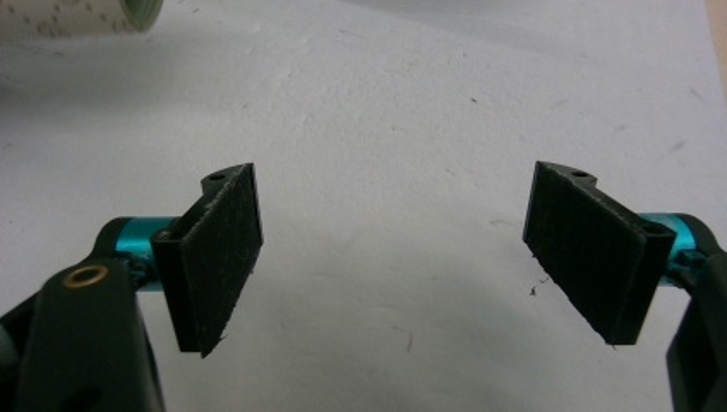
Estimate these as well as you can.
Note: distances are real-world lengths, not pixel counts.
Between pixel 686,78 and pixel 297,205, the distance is 7.6 inches.
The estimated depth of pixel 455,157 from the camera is 5.8 inches.
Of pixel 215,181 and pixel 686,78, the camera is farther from pixel 686,78.
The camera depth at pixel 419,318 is 4.4 inches.
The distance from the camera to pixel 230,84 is 6.7 inches.
